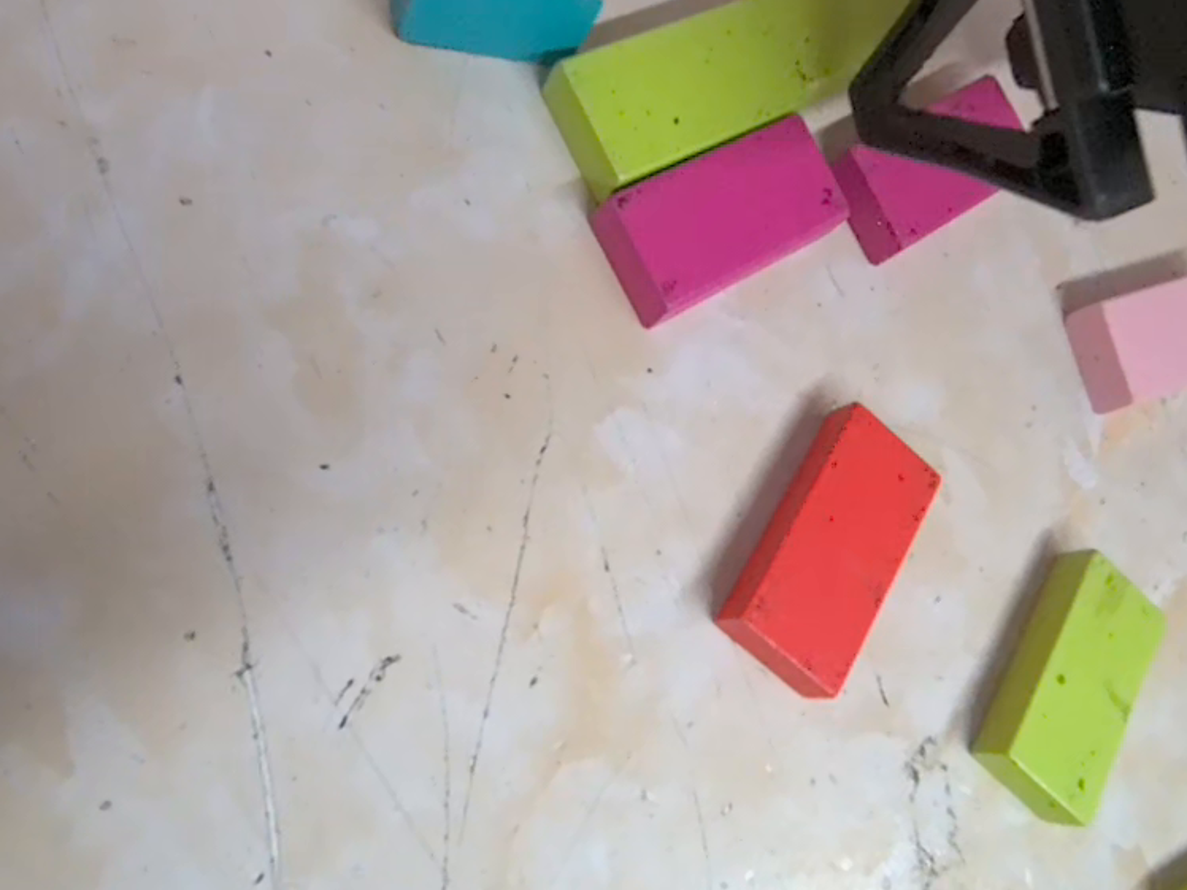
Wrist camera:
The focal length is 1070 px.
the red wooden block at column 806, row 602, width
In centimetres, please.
That'd be about 3.3 cm.
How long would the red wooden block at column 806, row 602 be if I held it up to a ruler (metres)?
0.062 m, roughly.
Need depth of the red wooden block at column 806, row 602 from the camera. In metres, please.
Somewhere near 0.243 m.
